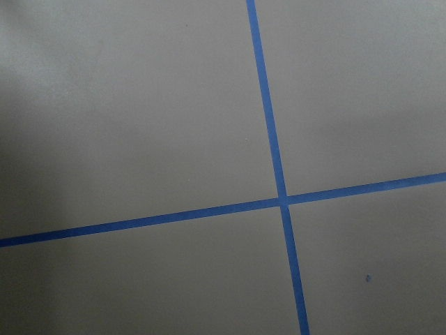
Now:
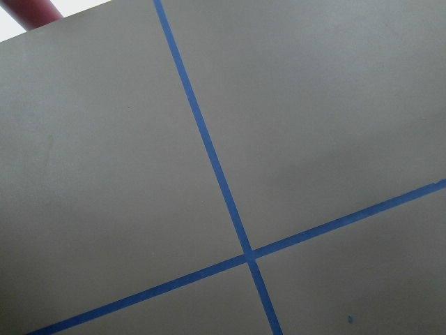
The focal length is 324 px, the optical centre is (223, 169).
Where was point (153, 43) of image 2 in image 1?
out of view
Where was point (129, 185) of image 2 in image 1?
[175, 107]
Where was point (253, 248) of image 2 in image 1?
[288, 194]
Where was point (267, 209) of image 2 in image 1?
[310, 159]
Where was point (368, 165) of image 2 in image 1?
[424, 135]
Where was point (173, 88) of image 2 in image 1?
[237, 14]
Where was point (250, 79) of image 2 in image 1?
[321, 20]
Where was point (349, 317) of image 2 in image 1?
[367, 276]
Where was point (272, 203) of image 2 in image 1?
[316, 154]
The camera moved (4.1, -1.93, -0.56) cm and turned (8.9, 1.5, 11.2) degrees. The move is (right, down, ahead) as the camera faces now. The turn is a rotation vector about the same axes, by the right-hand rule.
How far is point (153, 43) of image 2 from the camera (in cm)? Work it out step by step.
Same point in image 1: out of view, so can't triangulate
Depth ≈ 44.7 cm
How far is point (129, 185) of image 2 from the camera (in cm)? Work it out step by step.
Same point in image 1: (175, 107)
Lens distortion: small
Corrected for the turn = (175, 107) rotated by (-8.9, -1.5, -11.2) degrees = (161, 169)
Disparity in x = 161 - 129 = 32 px
Pixels from centre = 161 - 223 = -62 px
Depth = (focal length * move right - pixels from centre * move ahead) / disparity = (324 * 4.1 - (-62) * (-0.56)) / 32 = (1328.4 - 34.72) / 32 = 1293.68 / 32 = 40.4 cm
